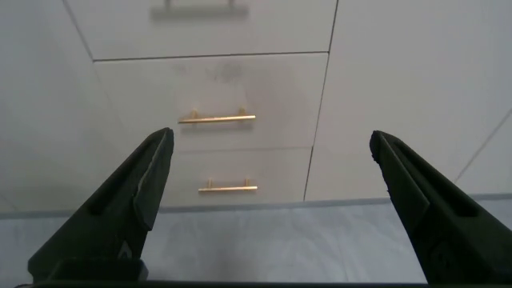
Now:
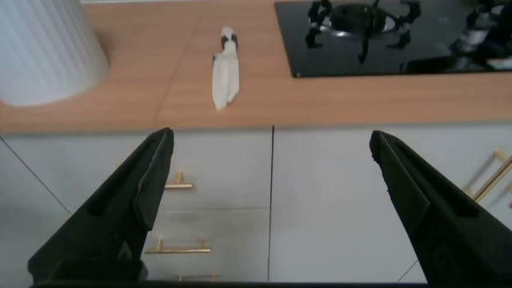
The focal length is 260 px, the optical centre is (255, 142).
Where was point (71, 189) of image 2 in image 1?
[83, 28]
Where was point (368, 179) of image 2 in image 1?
[438, 23]
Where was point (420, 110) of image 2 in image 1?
out of view
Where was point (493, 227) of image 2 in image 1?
on the gripper
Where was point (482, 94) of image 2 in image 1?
out of view
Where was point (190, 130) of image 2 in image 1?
out of view
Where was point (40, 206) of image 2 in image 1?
[42, 65]
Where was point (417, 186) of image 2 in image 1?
on the gripper
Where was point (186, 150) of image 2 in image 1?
out of view
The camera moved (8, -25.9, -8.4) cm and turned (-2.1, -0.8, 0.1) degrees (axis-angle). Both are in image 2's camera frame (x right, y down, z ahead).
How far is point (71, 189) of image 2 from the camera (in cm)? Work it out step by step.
Match in image 1: (83, 28)
Lens distortion: small
Without the rotation = (83, 28) rotated by (2.1, 0.8, -0.1) degrees = (85, 18)
Shift in y = 18 - 189 = -171 px
Pixels from centre = 18 - 142 = -124 px
Depth = (focal length * move down - pixels from centre * move ahead) / shift = (260 * (-25.9) - (-124) * (-8.4)) / (-171) = (-6734 - 1041.6) / (-171) = -7775.6 / (-171) = 45.5 cm
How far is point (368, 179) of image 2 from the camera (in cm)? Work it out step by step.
Match in image 1: (438, 23)
Lens distortion: small
Without the rotation = (438, 23) rotated by (2.1, 0.8, -0.1) degrees = (447, 10)
Shift in y = 10 - 179 = -169 px
Pixels from centre = 10 - 142 = -132 px
Depth = (focal length * move down - pixels from centre * move ahead) / shift = (260 * (-25.9) - (-132) * (-8.4)) / (-169) = (-6734 - 1108.8) / (-169) = -7842.8 / (-169) = 46.4 cm
